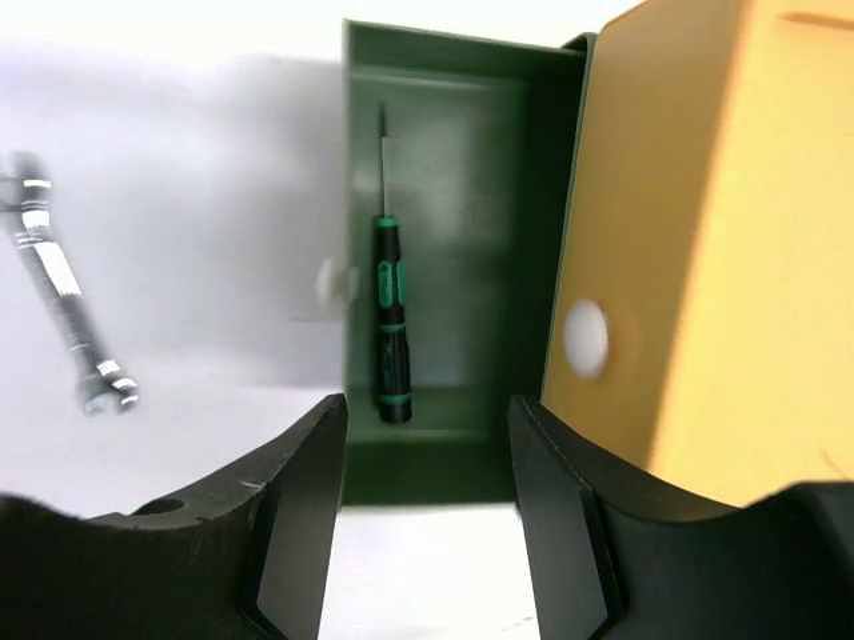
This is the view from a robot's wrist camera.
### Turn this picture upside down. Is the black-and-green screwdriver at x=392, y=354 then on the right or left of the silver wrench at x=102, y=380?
left

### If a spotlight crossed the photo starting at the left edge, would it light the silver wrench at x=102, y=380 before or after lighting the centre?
before

